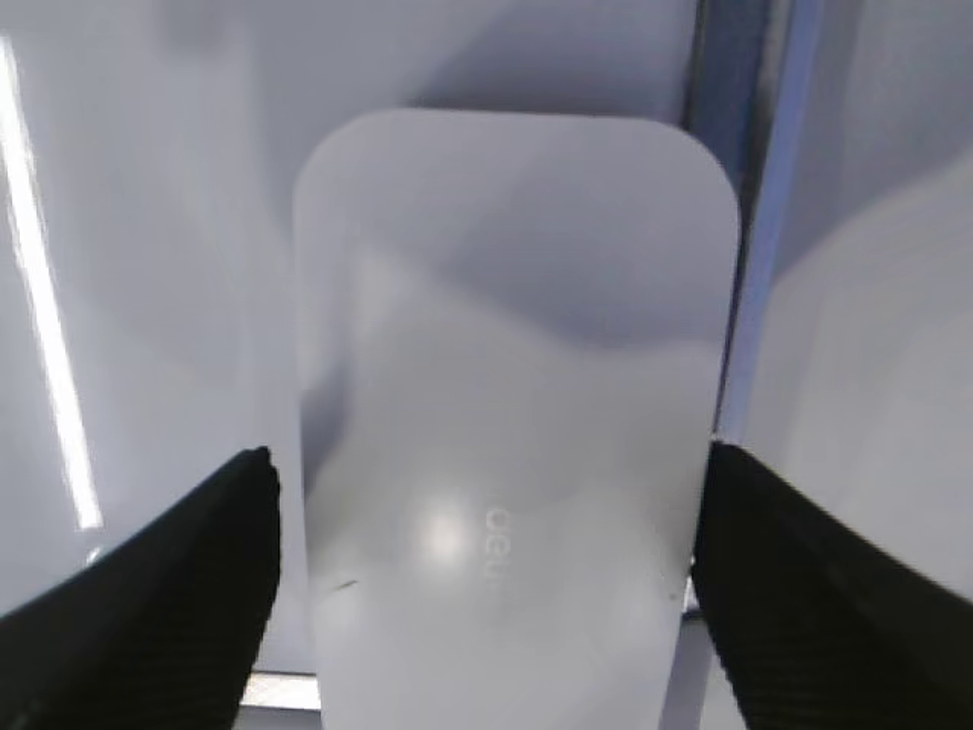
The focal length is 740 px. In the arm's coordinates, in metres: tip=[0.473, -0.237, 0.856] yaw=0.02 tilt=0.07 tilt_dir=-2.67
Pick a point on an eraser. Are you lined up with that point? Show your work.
Eraser: at (510, 412)
Going straight down, the gripper lands at: (482, 494)
Gap right in the image ≈ 0.004 m
Gap up in the image ≈ 0.018 m
Image right, in the arm's axes = (cos(yaw), sin(yaw)) = (cos(0.02), sin(0.02)) = (1.000, 0.020)
Image up, in the arm's axes = (-sin(yaw), cos(yaw)) = (-0.020, 1.000)
Move = gap right * image right + gap up * image up = 0.004 * (1.000, 0.020) + 0.018 * (-0.020, 1.000) = (0.004, 0.018) m
Goal = tip + move = (0.473, -0.237) + (0.004, 0.018) = (0.477, -0.219) m
Length of the move = sqrt(0.004^2 + 0.018^2) = 0.018 m
Lined up (within 0.02 m)? 0.018 < 0.02, so yes
